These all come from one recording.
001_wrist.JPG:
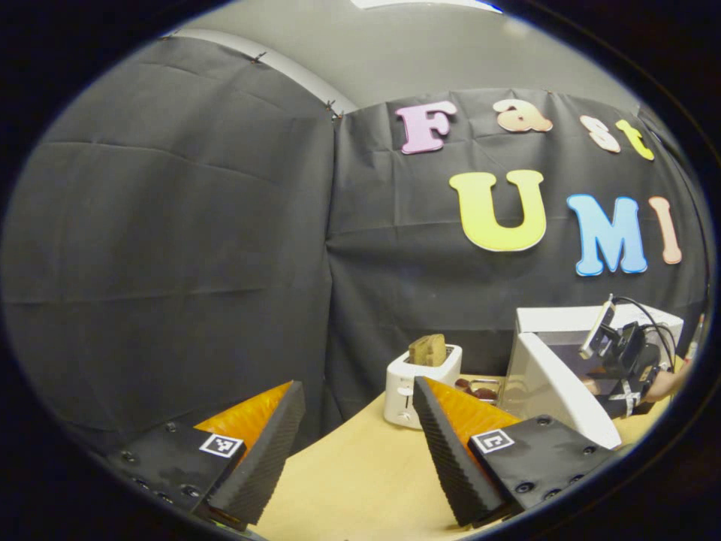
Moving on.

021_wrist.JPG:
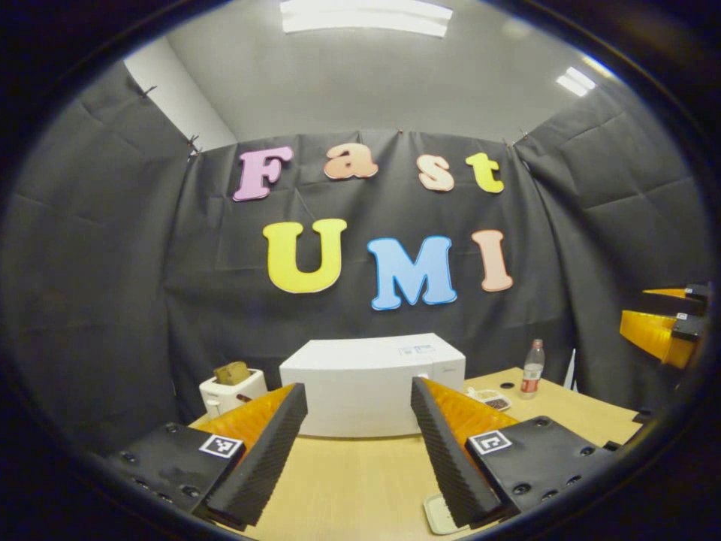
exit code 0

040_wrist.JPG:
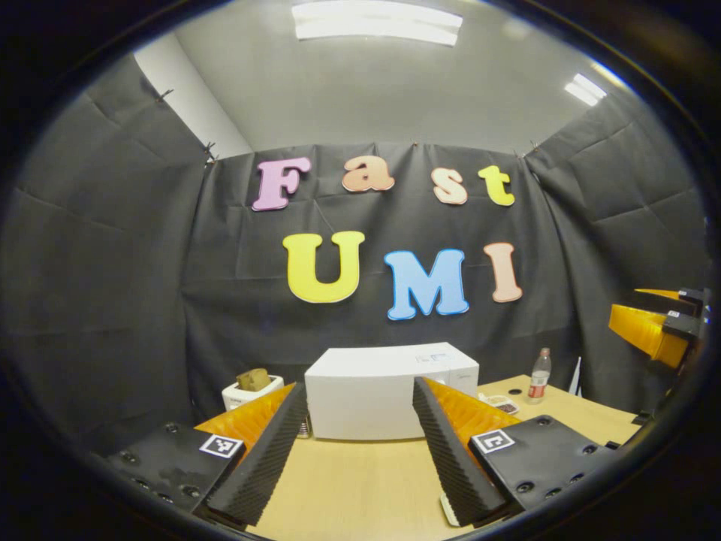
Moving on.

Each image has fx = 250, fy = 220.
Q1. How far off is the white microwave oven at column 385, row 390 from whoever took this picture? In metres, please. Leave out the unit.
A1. 0.527

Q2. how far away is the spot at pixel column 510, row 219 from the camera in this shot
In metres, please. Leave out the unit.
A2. 1.122

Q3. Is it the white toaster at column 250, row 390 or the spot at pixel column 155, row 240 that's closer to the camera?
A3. white toaster at column 250, row 390

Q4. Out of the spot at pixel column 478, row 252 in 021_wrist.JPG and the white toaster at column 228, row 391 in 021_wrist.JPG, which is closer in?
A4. white toaster at column 228, row 391 in 021_wrist.JPG

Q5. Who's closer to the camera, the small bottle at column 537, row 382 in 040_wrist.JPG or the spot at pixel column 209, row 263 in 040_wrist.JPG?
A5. small bottle at column 537, row 382 in 040_wrist.JPG

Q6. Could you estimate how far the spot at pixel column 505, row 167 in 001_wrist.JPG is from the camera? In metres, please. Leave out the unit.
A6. 0.728

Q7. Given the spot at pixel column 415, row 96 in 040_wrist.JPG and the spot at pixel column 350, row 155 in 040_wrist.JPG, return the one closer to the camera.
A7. spot at pixel column 350, row 155 in 040_wrist.JPG

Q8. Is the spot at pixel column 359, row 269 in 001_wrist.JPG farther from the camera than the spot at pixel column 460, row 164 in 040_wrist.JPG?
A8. Nope.

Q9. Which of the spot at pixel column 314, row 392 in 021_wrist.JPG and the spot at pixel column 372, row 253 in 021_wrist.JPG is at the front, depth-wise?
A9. spot at pixel column 314, row 392 in 021_wrist.JPG

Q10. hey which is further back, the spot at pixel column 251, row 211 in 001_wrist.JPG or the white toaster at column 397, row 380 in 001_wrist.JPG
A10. spot at pixel column 251, row 211 in 001_wrist.JPG

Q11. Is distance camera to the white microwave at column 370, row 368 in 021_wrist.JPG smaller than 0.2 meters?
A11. Nope.

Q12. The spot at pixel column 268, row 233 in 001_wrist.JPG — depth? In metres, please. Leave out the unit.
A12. 0.747

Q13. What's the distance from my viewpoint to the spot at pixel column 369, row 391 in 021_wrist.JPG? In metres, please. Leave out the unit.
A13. 0.502

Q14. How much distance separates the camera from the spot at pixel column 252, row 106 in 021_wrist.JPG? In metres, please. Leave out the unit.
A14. 1.980

